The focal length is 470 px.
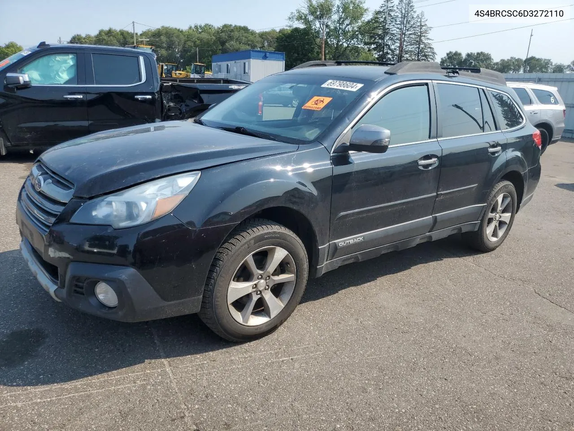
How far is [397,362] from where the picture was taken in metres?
2.89

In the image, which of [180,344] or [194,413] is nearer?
[194,413]

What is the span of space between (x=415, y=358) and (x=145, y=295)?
1.68 meters

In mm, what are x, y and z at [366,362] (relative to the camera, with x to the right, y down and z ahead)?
(484, 895, 2852)

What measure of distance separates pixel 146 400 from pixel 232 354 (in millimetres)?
607

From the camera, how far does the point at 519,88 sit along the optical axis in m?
11.6

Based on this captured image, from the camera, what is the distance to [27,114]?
709cm

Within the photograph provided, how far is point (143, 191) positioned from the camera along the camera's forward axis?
252cm

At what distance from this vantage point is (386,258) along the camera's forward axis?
4660 millimetres

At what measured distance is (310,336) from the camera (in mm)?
3105

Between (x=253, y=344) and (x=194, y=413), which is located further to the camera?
(x=253, y=344)

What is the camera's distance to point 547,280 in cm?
434

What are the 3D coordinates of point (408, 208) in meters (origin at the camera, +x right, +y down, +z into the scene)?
(0.97, -0.06, 3.75)

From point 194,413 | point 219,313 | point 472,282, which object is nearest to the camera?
point 194,413

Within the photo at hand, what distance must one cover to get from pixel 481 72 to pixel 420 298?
2.45 metres

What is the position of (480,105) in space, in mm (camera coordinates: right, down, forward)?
(1851, -1053, 4488)

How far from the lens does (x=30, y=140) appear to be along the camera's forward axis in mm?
7223

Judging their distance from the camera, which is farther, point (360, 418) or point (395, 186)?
point (395, 186)

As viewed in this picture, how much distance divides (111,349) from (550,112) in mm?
12340

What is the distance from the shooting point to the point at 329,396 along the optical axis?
8.26 feet

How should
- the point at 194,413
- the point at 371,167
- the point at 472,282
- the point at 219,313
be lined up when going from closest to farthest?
the point at 194,413, the point at 219,313, the point at 371,167, the point at 472,282

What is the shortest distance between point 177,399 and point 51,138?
6.21 metres

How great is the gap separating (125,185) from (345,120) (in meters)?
1.59
